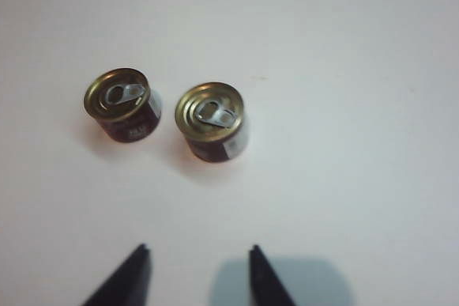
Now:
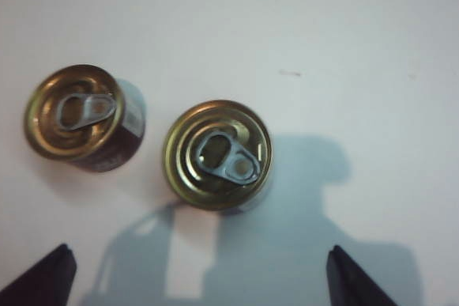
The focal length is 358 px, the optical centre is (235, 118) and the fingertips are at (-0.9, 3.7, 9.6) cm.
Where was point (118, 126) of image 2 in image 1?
[145, 102]
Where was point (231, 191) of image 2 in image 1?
[218, 132]
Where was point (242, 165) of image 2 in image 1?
[225, 117]
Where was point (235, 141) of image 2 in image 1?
[221, 105]
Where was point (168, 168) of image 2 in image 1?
[178, 119]
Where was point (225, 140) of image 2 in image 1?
[215, 104]
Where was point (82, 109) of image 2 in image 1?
[122, 93]
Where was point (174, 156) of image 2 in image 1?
[183, 112]
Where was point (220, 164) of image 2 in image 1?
[211, 117]
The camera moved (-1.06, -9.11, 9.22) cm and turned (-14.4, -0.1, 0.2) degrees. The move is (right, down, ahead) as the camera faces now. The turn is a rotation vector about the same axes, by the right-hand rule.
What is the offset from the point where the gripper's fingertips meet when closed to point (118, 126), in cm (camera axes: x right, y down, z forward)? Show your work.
Same point in image 1: (145, 102)
Lens distortion: small
Without the rotation = (145, 102) rotated by (14.4, 0.1, -0.2) degrees = (141, 9)
Shift in y = 9 − 126 = -117 px
Pixels from centre = 9 − 118 = -109 px
Depth = (focal length × move down − pixels from centre × move ahead) ÷ shift = (358 × (-9.11) − (-109) × 9.22) ÷ (-117) = (-3261.38 − (-1004.98)) ÷ (-117) = -2256.4 ÷ (-117) = 19.3 cm
Right of the camera = (x − centre x) × depth ÷ focal length = (118 − 235) × 19.3 ÷ 358 = -6.3 cm
Down from the camera = (y − centre y) × depth ÷ focal length = (126 − 118) × 19.3 ÷ 358 = 0.4 cm
From the fingertips = (right, down, depth) − fingertips = (-6.3, 0.4, 19.3) − (-0.9, 3.7, 9.6) = (-5.4, -3.3, 9.7) cm
Between the fingers? no
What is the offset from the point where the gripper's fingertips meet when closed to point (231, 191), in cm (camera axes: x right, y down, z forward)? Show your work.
Same point in image 1: (218, 132)
Lens distortion: small
Without the rotation = (218, 132) rotated by (14.4, 0.1, -0.2) degrees = (218, 41)
Shift in y = 41 − 191 = -150 px
Pixels from centre = 41 − 118 = -77 px
Depth = (focal length × move down − pixels from centre × move ahead) ÷ shift = (358 × (-9.11) − (-77) × 9.22) ÷ (-150) = (-3261.38 − (-709.94)) ÷ (-150) = -2551.44 ÷ (-150) = 17.0 cm
Right of the camera = (x − centre x) × depth ÷ focal length = (231 − 235) × 17.0 ÷ 358 = -0.2 cm
Down from the camera = (y − centre y) × depth ÷ focal length = (191 − 118) × 17.0 ÷ 358 = 3.5 cm
From the fingertips = (right, down, depth) − fingertips = (-0.2, 3.5, 17.0) − (-0.9, 3.7, 9.6) = (0.7, -0.2, 7.4) cm
Between the fingers? no
